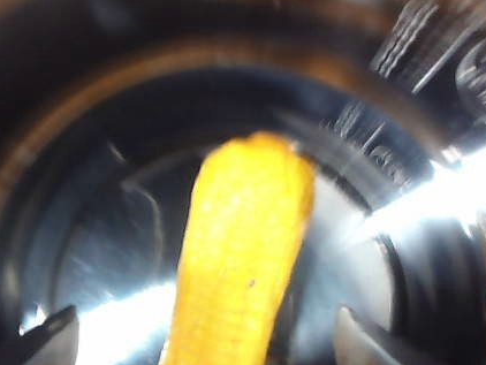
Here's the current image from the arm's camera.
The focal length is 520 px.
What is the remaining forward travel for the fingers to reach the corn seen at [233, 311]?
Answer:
15 millimeters
